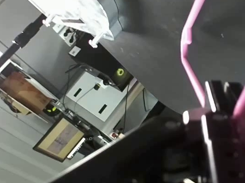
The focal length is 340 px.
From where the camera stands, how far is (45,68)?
3.00m

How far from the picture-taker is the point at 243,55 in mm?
329

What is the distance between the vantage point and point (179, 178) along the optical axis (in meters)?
0.12

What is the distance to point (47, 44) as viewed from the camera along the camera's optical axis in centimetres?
294.4

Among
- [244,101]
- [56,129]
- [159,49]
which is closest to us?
[244,101]

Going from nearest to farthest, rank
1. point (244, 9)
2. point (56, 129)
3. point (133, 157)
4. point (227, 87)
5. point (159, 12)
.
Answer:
point (133, 157) < point (227, 87) < point (244, 9) < point (159, 12) < point (56, 129)

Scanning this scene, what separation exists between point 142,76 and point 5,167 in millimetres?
3480

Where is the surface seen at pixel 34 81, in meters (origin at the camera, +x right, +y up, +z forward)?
(-0.748, 0.087, 3.026)

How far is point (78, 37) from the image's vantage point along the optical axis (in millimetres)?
3096

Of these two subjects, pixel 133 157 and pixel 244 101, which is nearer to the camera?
pixel 133 157

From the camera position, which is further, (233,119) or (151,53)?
(151,53)

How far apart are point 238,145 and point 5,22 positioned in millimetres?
2782

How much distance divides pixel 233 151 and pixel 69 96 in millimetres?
2851

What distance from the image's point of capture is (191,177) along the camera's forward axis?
5.05 inches

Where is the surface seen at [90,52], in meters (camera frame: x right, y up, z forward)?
(-0.230, 0.293, 2.556)

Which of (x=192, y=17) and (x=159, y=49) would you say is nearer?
(x=192, y=17)

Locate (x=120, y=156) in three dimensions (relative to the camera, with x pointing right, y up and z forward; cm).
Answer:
(0.0, -2.0, 10.5)

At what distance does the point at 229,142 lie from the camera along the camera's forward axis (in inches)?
4.02

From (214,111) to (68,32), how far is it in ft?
9.82

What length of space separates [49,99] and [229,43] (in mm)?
3093

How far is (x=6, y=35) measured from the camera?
271.9 cm

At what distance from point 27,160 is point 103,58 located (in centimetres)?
197.7

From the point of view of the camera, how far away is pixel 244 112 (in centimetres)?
12.7
